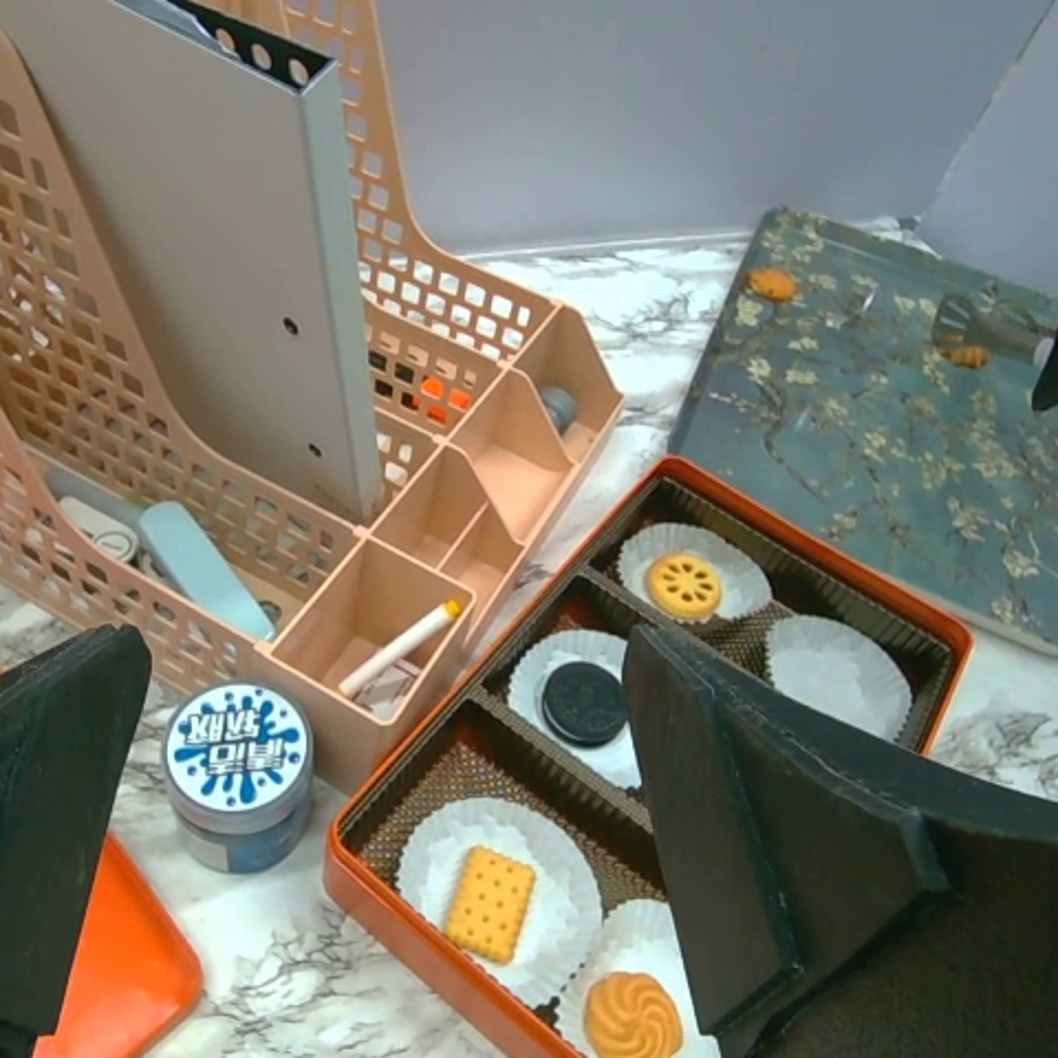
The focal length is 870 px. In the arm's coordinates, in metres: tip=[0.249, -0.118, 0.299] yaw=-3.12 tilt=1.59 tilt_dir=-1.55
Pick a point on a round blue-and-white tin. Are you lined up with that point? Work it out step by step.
Round blue-and-white tin: pixel (239, 748)
Where the gripper would land if lowered vertically: (319, 1024)
Gap right in the picture ≈ -0.043 m
Gap up in the picture ≈ 0.091 m
Picture right, in the arm's axes = (cos(yaw), sin(yaw)) = (cos(-3.12), sin(-3.12)) = (-1.000, -0.022)
Picture up, in the arm's axes = (-sin(yaw), cos(yaw)) = (0.022, -1.000)
Move = gap right · picture right + gap up · picture up = -0.043 · (-1.000, -0.022) + 0.091 · (0.022, -1.000) = (0.045, -0.090) m
New position = tip + move = (0.249, -0.118) + (0.045, -0.090) = (0.294, -0.208) m
Length of the move = √(0.045² + (-0.090)²) = 0.101 m
Lined up (within 0.02 m)? 0.101 ≥ 0.02, so no
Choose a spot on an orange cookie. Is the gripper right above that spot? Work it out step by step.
Orange cookie: pixel (629, 1012)
Where the gripper would land if lowered vertically: (319, 1024)
Gap right in the picture ≈ 0.132 m
Gap up in the picture ≈ 0.003 m
Picture right, in the arm's axes = (cos(yaw), sin(yaw)) = (cos(-3.12), sin(-3.12)) = (-1.000, -0.022)
Picture up, in the arm's axes = (-sin(yaw), cos(yaw)) = (0.022, -1.000)
Move = gap right · picture right + gap up · picture up = 0.132 · (-1.000, -0.022) + 0.003 · (0.022, -1.000) = (-0.132, -0.006) m
New position = tip + move = (0.249, -0.118) + (-0.132, -0.006) = (0.117, -0.124) m
Length of the move = √((-0.132)² + (-0.006)²) = 0.132 m
Lined up (within 0.02 m)? 0.132 ≥ 0.02, so no
